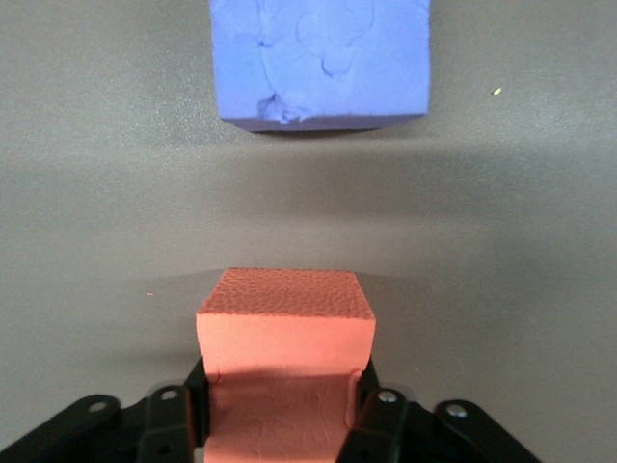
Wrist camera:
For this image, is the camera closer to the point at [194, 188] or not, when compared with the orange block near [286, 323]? No.
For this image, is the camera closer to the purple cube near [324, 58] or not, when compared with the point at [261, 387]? Yes.
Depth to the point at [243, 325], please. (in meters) 0.128 meters.
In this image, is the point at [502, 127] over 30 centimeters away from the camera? No.
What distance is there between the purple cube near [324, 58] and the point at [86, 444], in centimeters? 12.1 centimeters.
